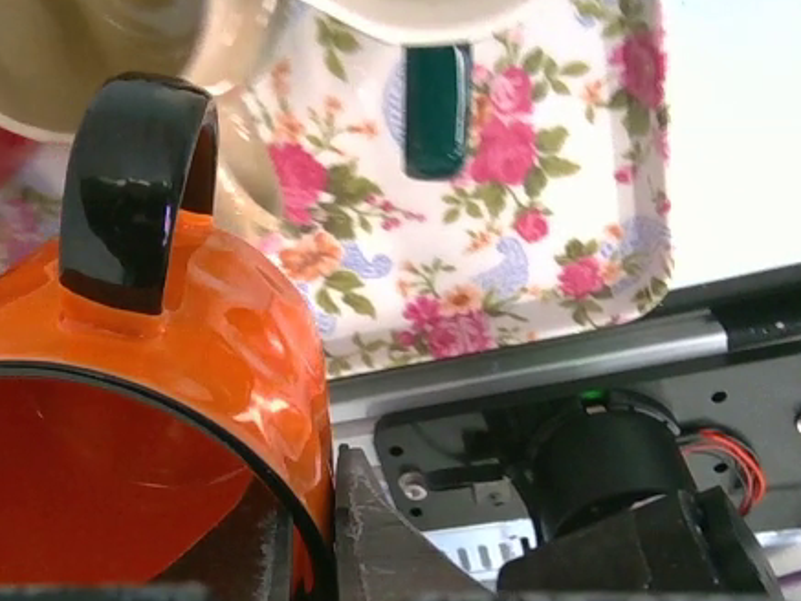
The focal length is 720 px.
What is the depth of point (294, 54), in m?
0.25
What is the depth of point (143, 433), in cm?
16.4
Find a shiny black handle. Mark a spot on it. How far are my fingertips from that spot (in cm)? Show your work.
Where the fingertips would meet: at (320, 459), depth ≈ 14.9 cm
Shiny black handle: at (142, 167), depth ≈ 9.6 cm
Ahead = object depth - fingertip depth = 9.6 - 14.9 = -5.3 cm
Right of the fingertips ≈ -2.3 cm
Down from the fingertips ≈ -4.5 cm
Straight-line distance = sqrt(ahead^2 + right^2 + down^2) = sqrt((-5.3)^2 + (-2.3)^2 + (-4.5)^2) = 7.3 cm
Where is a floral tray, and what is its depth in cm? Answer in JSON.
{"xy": [545, 244], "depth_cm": 28.0}
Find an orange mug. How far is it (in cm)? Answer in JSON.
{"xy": [63, 437], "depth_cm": 16.3}
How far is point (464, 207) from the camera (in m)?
0.28
